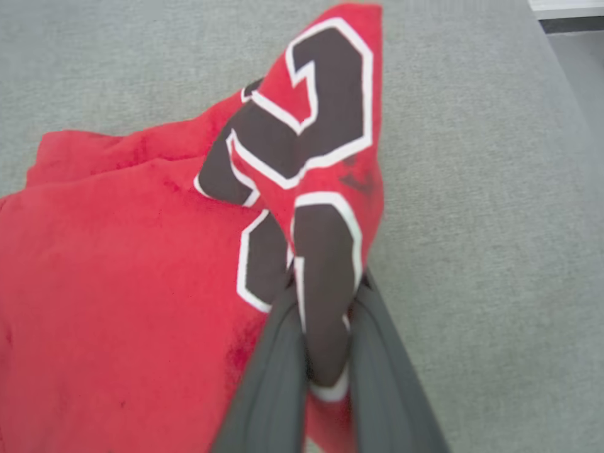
### What is the depth value of the spot at (598, 304)?
(A) 8.6 inches
(B) 6.0 inches
(B) 6.0 inches

### What is the depth value of the spot at (22, 268)?
(A) 12.1 inches
(B) 6.1 inches
(B) 6.1 inches

### What is the depth value of the spot at (124, 234)?
(A) 6.2 inches
(B) 13.0 inches
(A) 6.2 inches

### What is the depth value of the spot at (84, 121)?
(A) 7.5 inches
(B) 12.7 inches
(A) 7.5 inches

### What is the depth value of the spot at (112, 146)?
(A) 9.9 inches
(B) 2.8 inches
(C) 6.5 inches
(D) 4.3 inches
(C) 6.5 inches

### What is the depth value of the spot at (555, 367)?
(A) 2.7 inches
(B) 5.7 inches
(C) 1.3 inches
(B) 5.7 inches

### What is the distance between the camera and the spot at (185, 170)?
(A) 6.1 inches
(B) 19.9 inches
(C) 13.4 inches
(D) 9.0 inches
(A) 6.1 inches

